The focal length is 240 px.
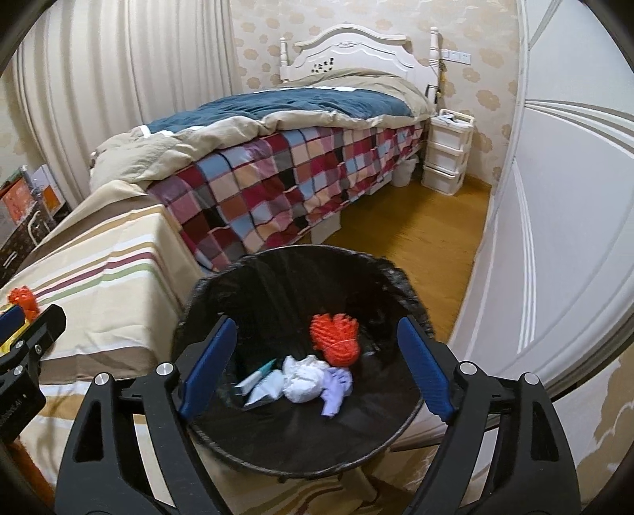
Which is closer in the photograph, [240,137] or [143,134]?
[240,137]

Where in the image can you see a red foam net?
(336,339)

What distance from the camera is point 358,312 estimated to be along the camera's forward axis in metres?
0.330

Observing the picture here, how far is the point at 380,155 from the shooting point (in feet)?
3.536

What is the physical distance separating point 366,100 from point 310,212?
603 mm

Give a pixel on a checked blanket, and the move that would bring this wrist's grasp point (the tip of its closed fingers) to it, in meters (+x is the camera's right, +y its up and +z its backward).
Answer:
[277,182], offset (-0.113, 0.243, -0.528)

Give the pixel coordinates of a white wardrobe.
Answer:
(563,237)

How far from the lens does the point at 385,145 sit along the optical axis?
3.542 ft

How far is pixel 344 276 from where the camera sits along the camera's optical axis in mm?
320

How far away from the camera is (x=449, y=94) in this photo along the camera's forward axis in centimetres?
133.9

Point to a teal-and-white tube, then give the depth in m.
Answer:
(257, 376), 0.276 m

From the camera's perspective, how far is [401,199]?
4.908 ft

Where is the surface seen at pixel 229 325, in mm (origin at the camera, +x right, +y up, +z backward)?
(-41, -32, -105)

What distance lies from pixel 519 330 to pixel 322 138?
74.3 cm

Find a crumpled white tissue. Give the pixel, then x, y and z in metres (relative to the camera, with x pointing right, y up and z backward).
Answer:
[303,378], at (-0.018, -0.156, -0.282)

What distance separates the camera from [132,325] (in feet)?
0.500

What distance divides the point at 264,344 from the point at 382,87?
1.569 m

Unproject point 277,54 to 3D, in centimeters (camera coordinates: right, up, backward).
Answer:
(-42.3, 210.4, -188.7)

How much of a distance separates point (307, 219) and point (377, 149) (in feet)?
1.733

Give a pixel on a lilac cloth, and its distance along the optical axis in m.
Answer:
[336, 390], 0.265 m

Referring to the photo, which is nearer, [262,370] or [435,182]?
[262,370]

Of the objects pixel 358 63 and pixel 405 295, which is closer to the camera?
pixel 405 295

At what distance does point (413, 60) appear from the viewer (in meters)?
1.311
